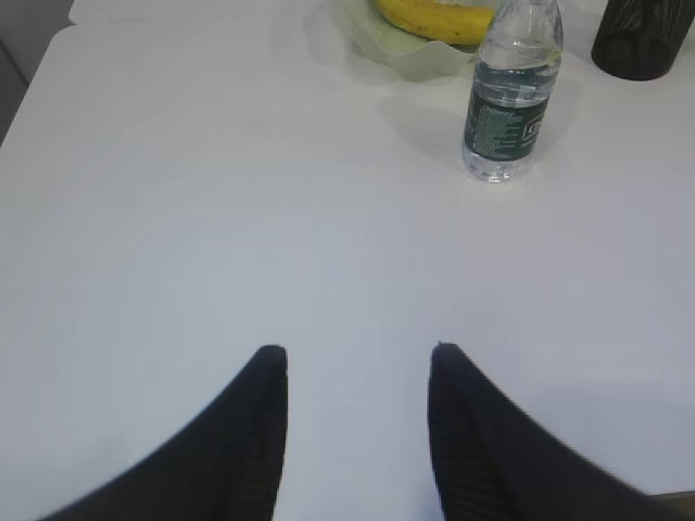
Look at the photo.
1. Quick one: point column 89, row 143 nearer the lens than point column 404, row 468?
no
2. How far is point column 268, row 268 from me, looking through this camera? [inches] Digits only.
16.7
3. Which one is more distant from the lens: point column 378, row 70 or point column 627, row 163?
point column 378, row 70
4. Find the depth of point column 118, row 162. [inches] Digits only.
20.0
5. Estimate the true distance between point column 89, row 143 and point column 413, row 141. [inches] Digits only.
12.4
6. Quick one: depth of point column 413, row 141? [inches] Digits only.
20.1
